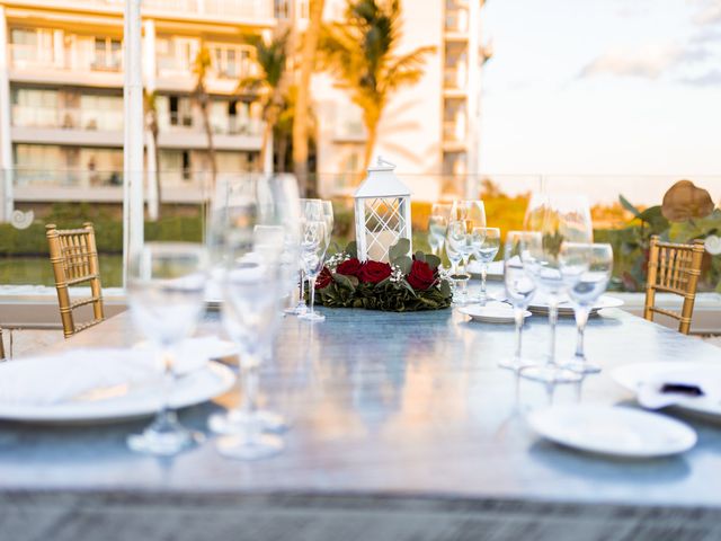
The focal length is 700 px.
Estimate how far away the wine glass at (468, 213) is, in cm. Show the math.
Opposite edges: (451, 213), (485, 213)
Actual span ≈ 8.5 cm
Apparent span = 485 - 451 = 34 px
Depth = focal length · actual span / apparent span = 700 · 8.5 / 34 = 175.0 cm
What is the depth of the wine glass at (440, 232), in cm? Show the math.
Opposite edges: (442, 202), (432, 253)
Actual span ≈ 15.5 cm
Apparent span = √((442 - 432)² + (253 - 202)²) = 52 px
Depth = focal length · actual span / apparent span = 700 · 15.5 / 52 = 208.7 cm
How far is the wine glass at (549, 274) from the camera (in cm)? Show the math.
Opposite edges: (559, 194), (546, 382)
Actual span ≈ 27.9 cm
Apparent span = √((559 - 546)² + (382 - 194)²) = 188 px
Depth = focal length · actual span / apparent span = 700 · 27.9 / 188 = 103.9 cm
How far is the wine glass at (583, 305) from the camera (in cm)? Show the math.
Opposite edges: (587, 243), (587, 374)
Actual span ≈ 18.7 cm
Apparent span = 374 - 243 = 131 px
Depth = focal length · actual span / apparent span = 700 · 18.7 / 131 = 99.9 cm
